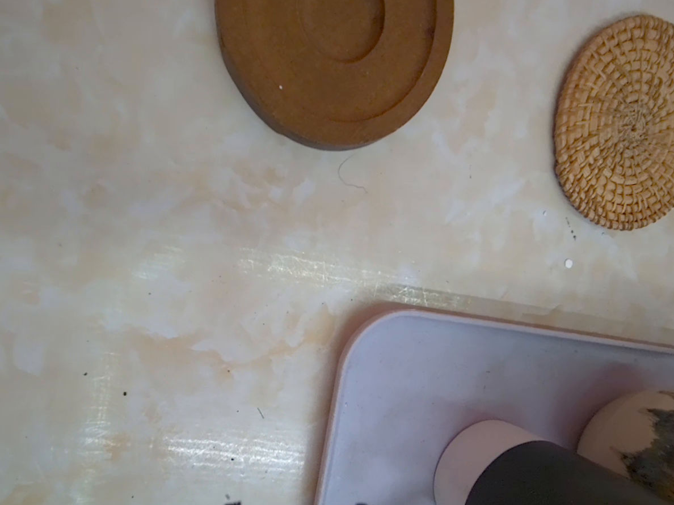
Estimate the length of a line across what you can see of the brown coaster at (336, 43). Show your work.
Actual span ≈ 10.4 cm
Edges: (224, 60), (445, 60)
Apparent span = 445 − 224 = 221 px
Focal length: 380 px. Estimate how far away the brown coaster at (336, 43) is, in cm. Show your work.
Depth = focal length × actual span ÷ apparent span = 380 × 10.4 ÷ 221 = 17.9 cm
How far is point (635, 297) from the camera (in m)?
0.243
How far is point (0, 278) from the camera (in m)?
0.163
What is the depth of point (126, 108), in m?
0.164
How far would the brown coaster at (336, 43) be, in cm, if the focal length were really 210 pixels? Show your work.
Depth = focal length × actual span ÷ apparent span = 210 × 10.4 ÷ 221 = 9.9 cm
